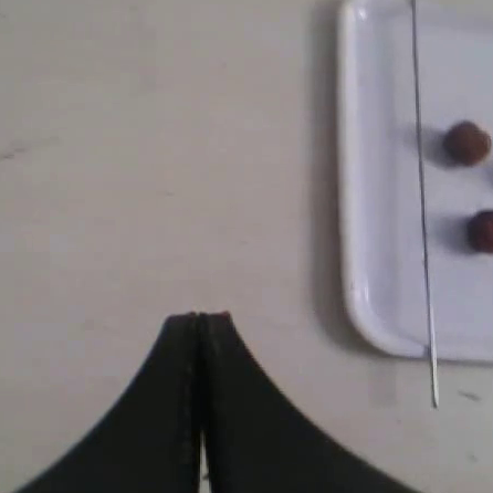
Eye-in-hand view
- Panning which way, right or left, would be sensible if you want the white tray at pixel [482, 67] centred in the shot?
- Right.
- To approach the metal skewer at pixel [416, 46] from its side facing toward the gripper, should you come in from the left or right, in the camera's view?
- Left.
